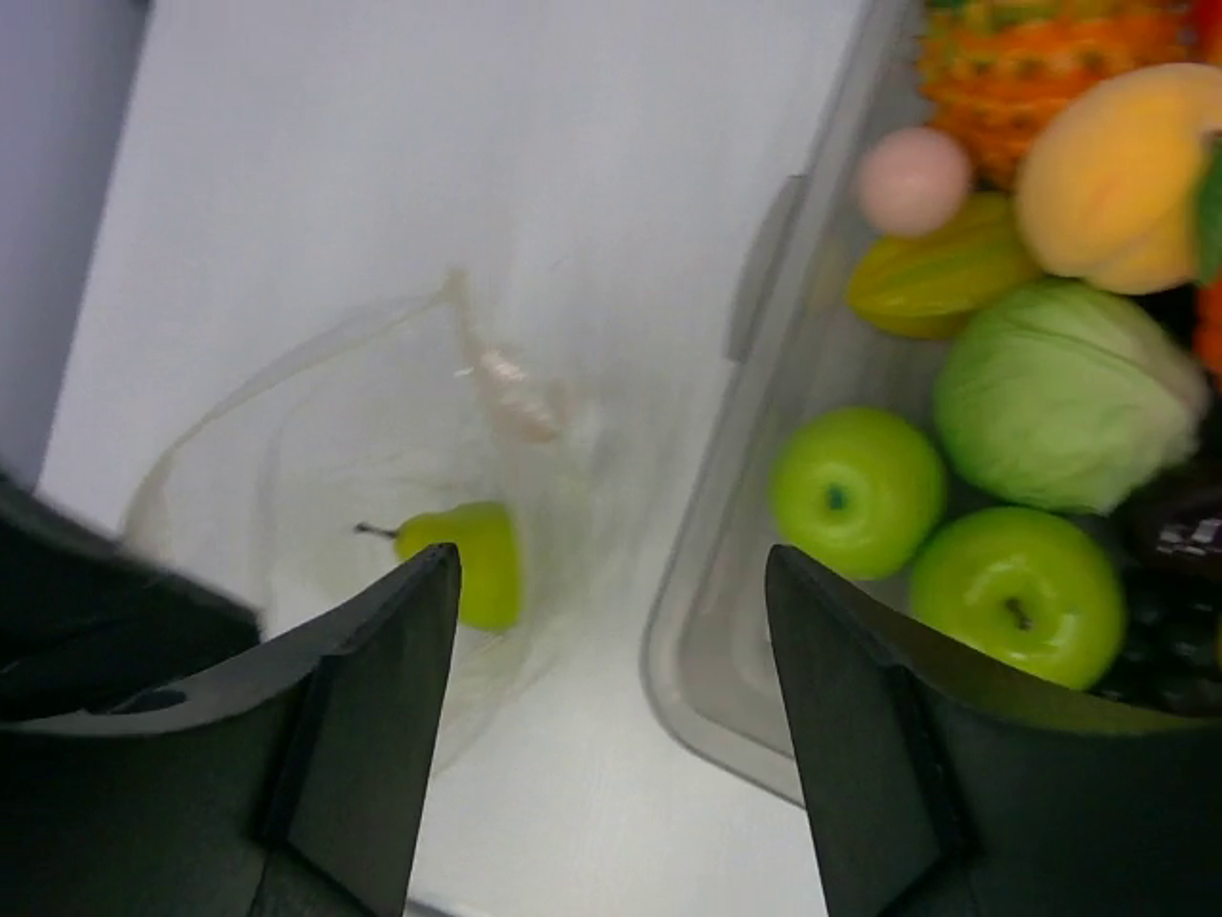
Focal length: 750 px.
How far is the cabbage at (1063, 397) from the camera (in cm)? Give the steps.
Actual size ≈ 9.2 cm
Edges: (996, 301), (1128, 491)
Apparent size = √((1128 - 996)² + (491 - 301)²) = 231 px
Depth = focal length · actual size / apparent size = 750 · 9.2 / 231 = 29.9 cm
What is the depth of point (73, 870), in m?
0.05
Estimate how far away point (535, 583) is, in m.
0.45
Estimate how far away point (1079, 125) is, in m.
0.26
